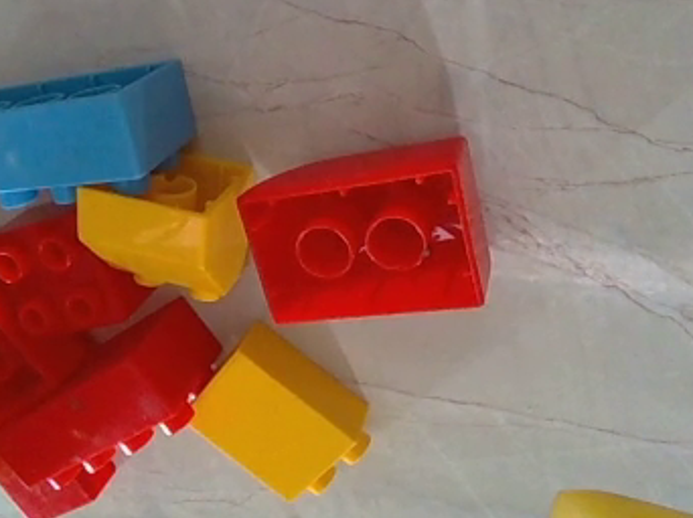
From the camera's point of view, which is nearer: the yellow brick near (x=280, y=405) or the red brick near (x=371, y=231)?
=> red brick
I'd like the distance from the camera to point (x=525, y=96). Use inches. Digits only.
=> 6.7
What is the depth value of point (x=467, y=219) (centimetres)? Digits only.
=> 16.1
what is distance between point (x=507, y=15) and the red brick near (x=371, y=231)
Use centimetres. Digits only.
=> 5.2
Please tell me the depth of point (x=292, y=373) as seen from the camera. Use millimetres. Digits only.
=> 206
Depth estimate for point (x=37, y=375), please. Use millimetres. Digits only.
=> 211
